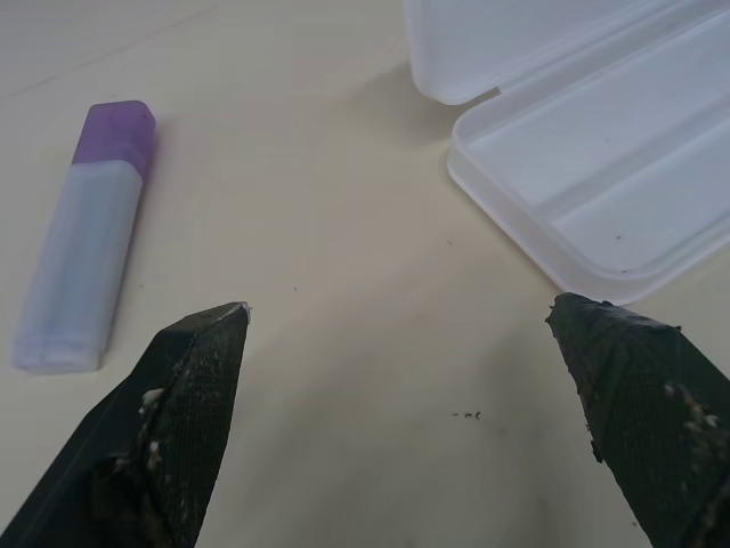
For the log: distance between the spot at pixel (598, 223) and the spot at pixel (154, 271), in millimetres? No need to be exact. 161 millimetres
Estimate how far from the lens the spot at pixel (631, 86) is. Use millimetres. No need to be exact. 184 millimetres
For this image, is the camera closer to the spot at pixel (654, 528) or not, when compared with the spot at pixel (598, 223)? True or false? True
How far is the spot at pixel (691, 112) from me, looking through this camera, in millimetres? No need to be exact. 174 millimetres
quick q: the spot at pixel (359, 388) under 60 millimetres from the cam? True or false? False
